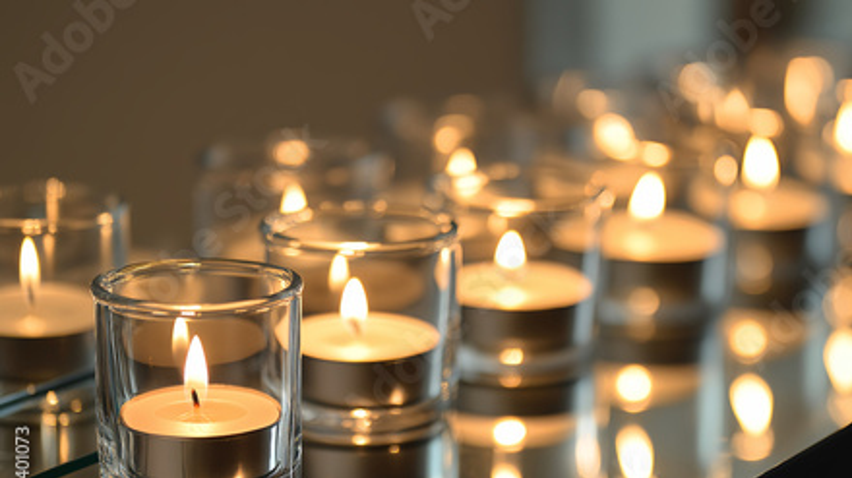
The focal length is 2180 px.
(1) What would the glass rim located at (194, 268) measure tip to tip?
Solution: Probably 52 mm.
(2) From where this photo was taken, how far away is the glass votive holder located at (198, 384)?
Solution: Maybe 530 mm.
